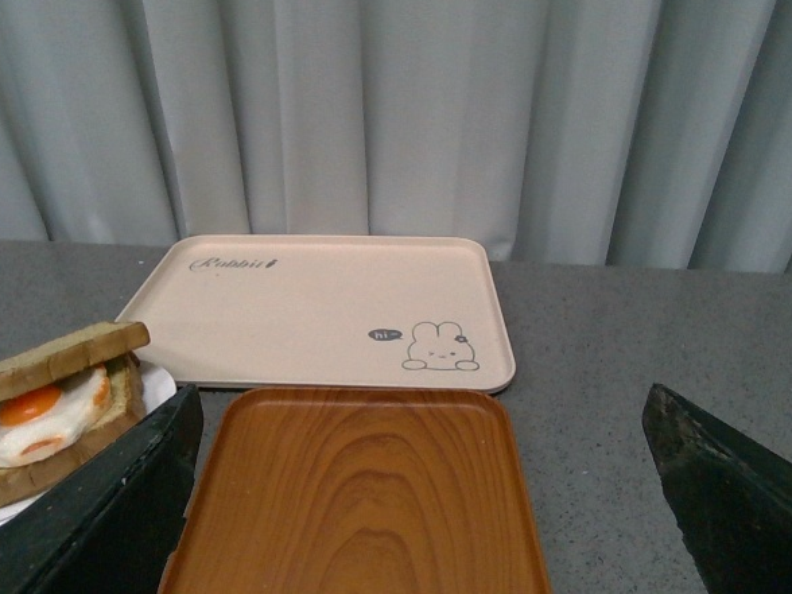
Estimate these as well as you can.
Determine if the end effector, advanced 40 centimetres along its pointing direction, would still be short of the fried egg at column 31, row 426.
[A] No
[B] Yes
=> [A]
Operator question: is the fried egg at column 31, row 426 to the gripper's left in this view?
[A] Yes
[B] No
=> [A]
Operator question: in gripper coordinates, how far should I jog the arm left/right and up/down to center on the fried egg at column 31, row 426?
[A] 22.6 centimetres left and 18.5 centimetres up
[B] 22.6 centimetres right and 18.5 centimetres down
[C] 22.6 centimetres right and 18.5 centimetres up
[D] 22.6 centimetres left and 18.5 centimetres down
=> [D]
